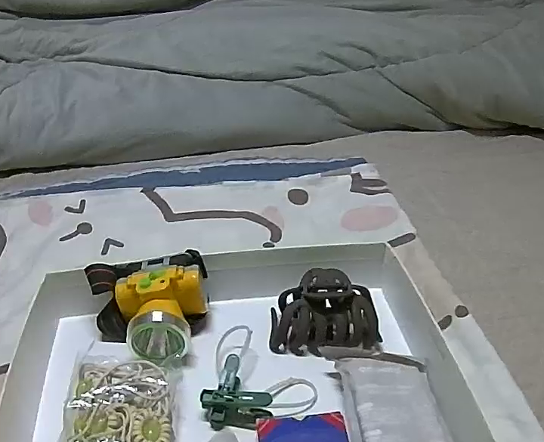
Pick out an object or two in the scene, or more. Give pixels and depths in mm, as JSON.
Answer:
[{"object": "white tray", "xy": [20, 364], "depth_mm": 387}, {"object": "yellow headlamp", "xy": [159, 307], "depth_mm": 425}, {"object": "grey packet", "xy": [401, 432], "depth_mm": 344}, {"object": "green clip", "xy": [235, 406], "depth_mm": 374}, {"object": "grey duvet", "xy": [216, 62], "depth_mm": 848}]

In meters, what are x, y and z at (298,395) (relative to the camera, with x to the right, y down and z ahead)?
(0.019, 0.129, 0.403)

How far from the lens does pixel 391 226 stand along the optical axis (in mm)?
590

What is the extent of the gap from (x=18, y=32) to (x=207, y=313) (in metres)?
0.731

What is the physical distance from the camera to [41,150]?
792 millimetres

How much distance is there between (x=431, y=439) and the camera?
0.342 meters

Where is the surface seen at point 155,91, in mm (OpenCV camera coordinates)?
(-174, -200, 825)

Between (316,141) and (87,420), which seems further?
(316,141)

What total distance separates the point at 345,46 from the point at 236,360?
0.617 metres

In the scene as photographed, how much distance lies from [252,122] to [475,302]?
444 millimetres

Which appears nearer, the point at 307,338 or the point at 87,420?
the point at 87,420

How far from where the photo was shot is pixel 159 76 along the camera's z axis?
83.8 centimetres

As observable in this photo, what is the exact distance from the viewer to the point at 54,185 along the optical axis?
71.4 centimetres

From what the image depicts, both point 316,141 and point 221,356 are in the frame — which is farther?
point 316,141

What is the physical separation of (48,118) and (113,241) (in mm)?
317

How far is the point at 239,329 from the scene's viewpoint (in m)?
0.474

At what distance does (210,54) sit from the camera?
2.804 ft

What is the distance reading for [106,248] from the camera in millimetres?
585
